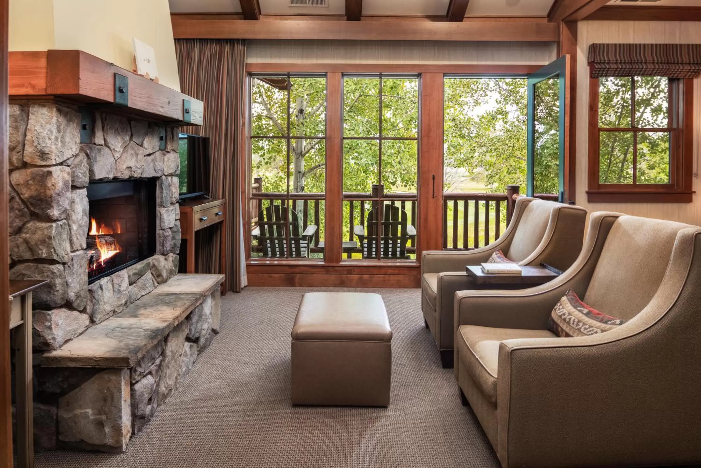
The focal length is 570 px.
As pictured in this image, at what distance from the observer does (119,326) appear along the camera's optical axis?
2.71m

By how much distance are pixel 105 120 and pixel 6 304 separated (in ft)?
5.32

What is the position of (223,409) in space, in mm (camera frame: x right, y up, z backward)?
(-613, -844, -2762)

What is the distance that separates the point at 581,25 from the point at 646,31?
59cm

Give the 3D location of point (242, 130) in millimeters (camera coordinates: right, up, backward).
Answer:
(-1034, 994, -5508)

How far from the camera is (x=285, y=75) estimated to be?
5672 millimetres

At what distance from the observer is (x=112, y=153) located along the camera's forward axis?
2.91 m

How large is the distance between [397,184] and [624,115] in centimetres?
366

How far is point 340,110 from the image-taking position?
5.56 metres

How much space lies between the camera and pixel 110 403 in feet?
7.56

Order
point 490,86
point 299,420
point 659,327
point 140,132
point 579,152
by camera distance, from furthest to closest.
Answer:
1. point 490,86
2. point 579,152
3. point 140,132
4. point 299,420
5. point 659,327

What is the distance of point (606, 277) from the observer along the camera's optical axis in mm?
2541

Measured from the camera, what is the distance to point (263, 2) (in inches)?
211

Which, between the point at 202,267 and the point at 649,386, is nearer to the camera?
the point at 649,386

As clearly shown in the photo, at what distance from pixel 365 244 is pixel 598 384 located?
4106 mm

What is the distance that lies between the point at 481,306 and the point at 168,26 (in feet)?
8.95

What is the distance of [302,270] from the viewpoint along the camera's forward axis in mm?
5695

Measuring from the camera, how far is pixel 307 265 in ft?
18.7

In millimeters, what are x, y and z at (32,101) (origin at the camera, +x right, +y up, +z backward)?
(-1297, 541, -2336)

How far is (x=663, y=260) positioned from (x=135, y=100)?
2.40 m

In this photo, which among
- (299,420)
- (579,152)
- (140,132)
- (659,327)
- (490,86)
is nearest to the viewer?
(659,327)

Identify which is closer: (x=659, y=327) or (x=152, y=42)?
(x=659, y=327)

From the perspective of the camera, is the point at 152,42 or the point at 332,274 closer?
the point at 152,42
